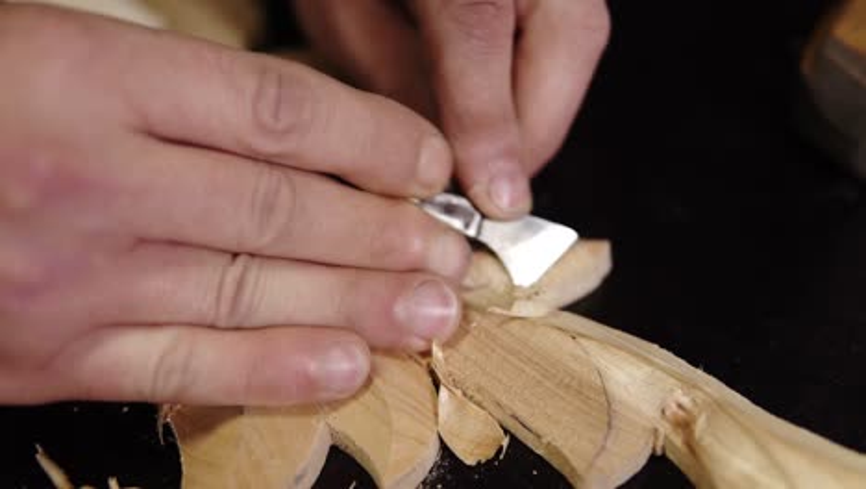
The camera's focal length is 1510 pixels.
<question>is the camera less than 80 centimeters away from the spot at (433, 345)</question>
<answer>yep</answer>
